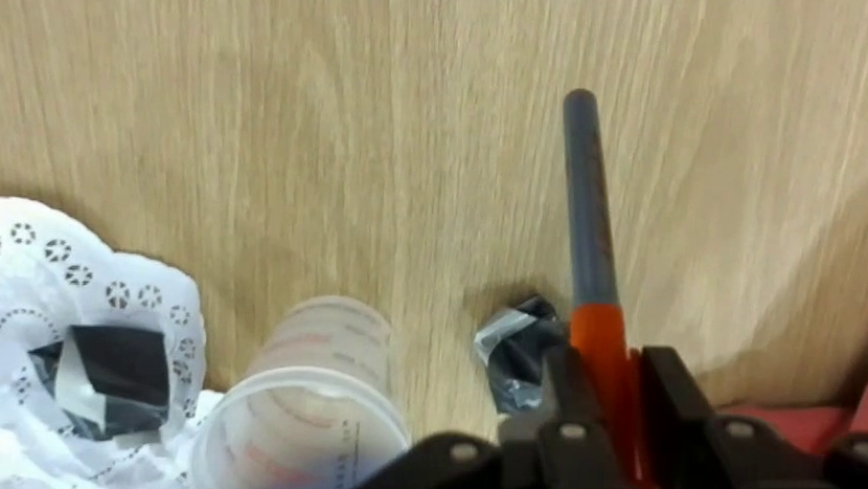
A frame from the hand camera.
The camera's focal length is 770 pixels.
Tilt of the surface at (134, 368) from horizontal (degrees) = 71
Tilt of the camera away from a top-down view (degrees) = 19
